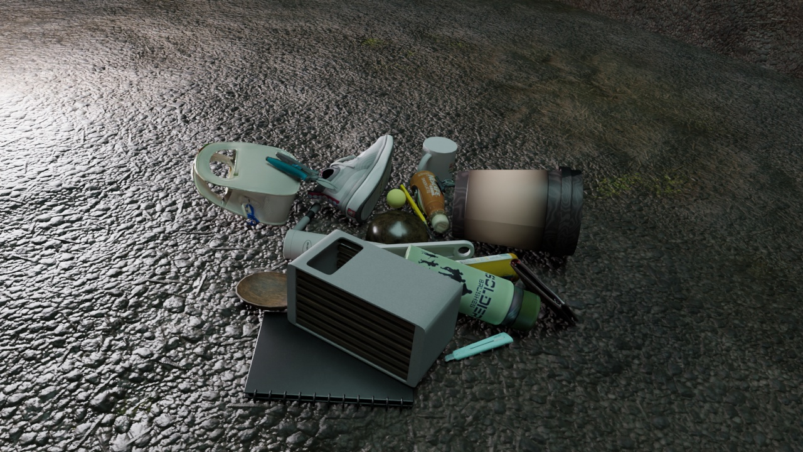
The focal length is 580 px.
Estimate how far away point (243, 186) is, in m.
1.076
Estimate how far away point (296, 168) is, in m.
1.107
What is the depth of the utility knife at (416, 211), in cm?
116.6
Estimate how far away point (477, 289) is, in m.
0.886
